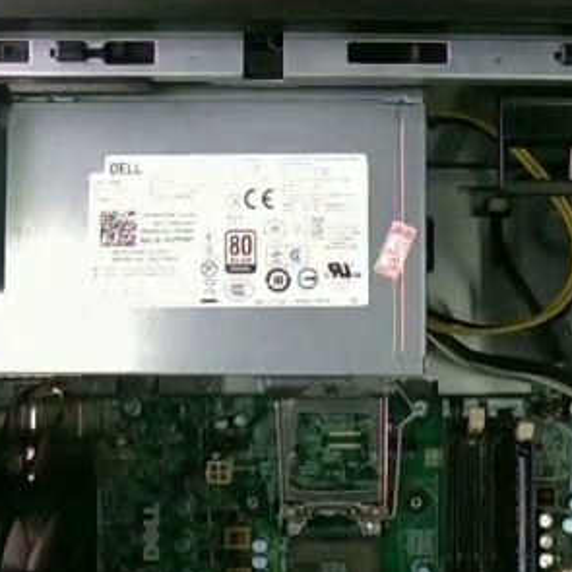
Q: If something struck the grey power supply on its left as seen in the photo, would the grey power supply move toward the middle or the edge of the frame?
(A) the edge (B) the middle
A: (B) the middle
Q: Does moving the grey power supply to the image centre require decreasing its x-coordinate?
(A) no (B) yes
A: (A) no
